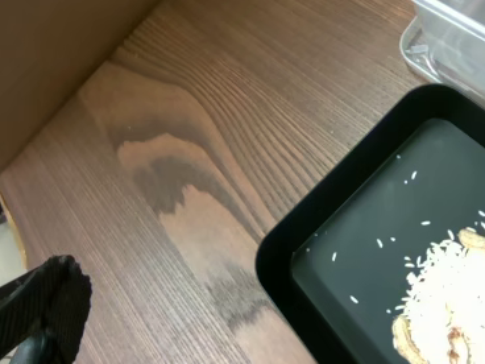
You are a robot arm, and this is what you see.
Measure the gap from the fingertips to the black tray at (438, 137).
25.1 cm away.
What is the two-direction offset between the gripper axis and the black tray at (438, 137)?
The gripper should go 10.9 cm to the right and 7.5 cm down.
